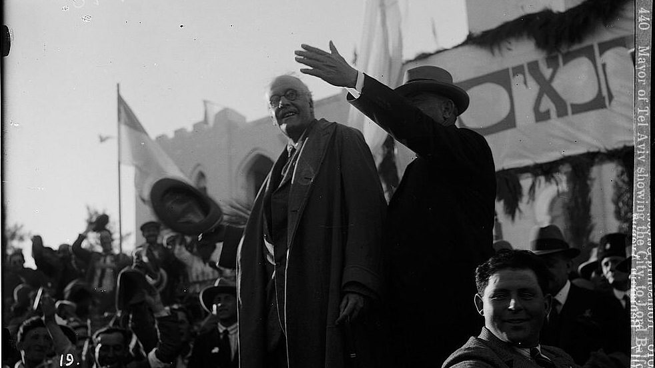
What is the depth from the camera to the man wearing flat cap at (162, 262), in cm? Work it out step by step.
Opposite edges: (139, 226), (181, 297)
Real size across the view ≈ 33.5 cm
Apparent size = √((181 − 139)² + (297 − 226)²) = 82 px
Focal length ≈ 890 px
Depth = focal length × real size / apparent size = 890 × 33.5 / 82 = 363.6 cm
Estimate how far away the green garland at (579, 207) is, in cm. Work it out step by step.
Opposite edges: (580, 156), (579, 247)
Real size across the view ≈ 28.7 cm
Apparent size = √((580 − 579)² + (247 − 156)²) = 91 px
Depth = focal length × real size / apparent size = 890 × 28.7 / 91 = 280.7 cm
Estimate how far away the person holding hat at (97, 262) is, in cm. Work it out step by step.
Opposite edges: (79, 234), (113, 310)
Real size across the view ≈ 35.4 cm
Apparent size = √((113 − 79)² + (310 − 234)²) = 83 px
Depth = focal length × real size / apparent size = 890 × 35.4 / 83 = 379.6 cm
